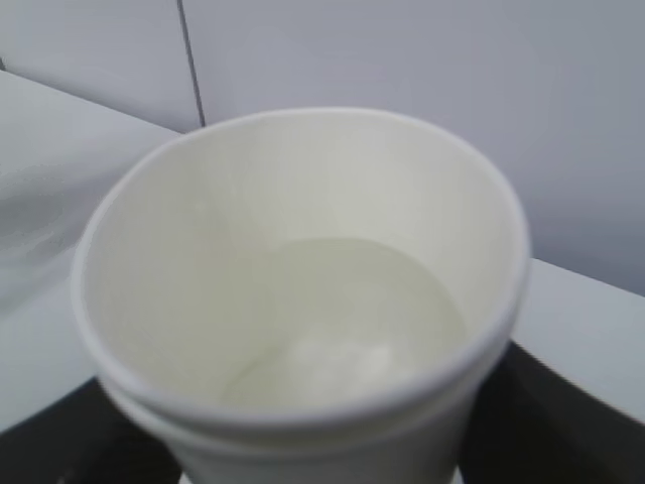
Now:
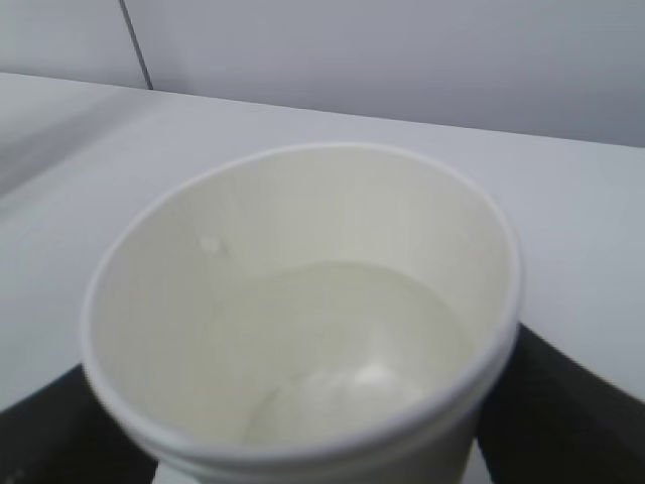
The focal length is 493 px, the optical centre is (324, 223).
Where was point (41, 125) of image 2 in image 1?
[103, 170]
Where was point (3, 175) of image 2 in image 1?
[68, 225]
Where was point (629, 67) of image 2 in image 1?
out of view
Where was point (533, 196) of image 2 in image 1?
[548, 341]
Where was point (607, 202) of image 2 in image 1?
[614, 362]
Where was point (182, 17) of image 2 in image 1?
[244, 90]
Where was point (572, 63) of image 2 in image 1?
[601, 206]
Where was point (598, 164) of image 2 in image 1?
[611, 316]
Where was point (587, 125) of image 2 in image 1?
[607, 259]
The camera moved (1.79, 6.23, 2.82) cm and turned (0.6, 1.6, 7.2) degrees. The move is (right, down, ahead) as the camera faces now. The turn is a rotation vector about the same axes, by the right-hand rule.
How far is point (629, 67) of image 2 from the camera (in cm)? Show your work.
In image 1: out of view, so can't triangulate
Depth by eye ≈ 27.0 cm
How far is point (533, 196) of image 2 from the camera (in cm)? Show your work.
In image 1: (548, 341)
Lens distortion: small
Without the rotation = (548, 341) rotated by (-0.6, -1.6, -7.2) degrees = (545, 317)
Shift in y = 317 − 196 = 121 px
Pixels from centre = 317 − 223 = 94 px
Depth = (focal length × move down − pixels from centre × move ahead) ÷ shift = (493 × 6.23 − 94 × 2.82) ÷ 121 = (3071.39 − 265.08) ÷ 121 = 2806.31 ÷ 121 = 23.2 cm
